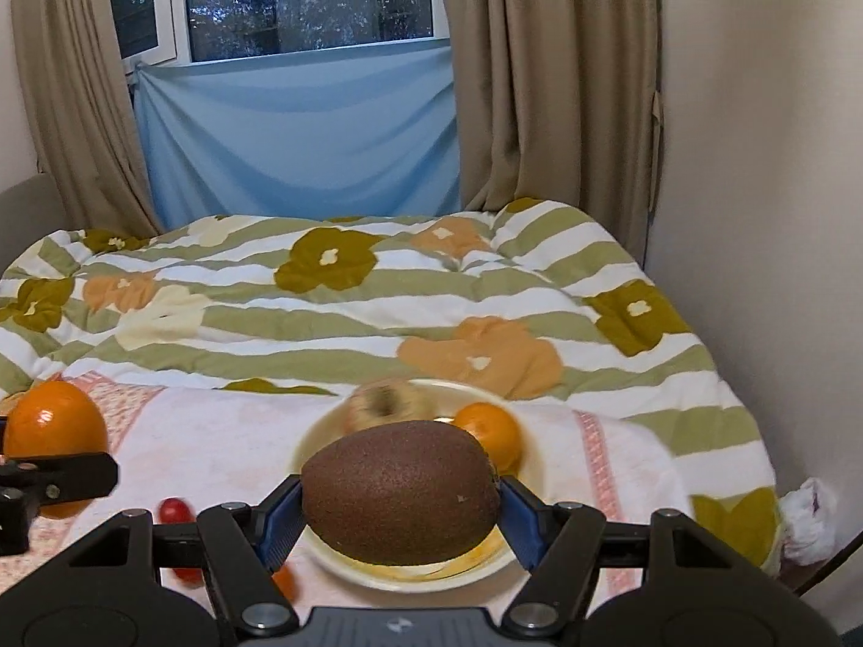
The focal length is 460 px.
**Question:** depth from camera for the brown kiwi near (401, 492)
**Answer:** 0.116 meters

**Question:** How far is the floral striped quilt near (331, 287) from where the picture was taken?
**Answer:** 0.953 meters

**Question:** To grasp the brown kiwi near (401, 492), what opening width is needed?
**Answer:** 0.055 meters

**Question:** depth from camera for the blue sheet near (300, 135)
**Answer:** 1.368 meters

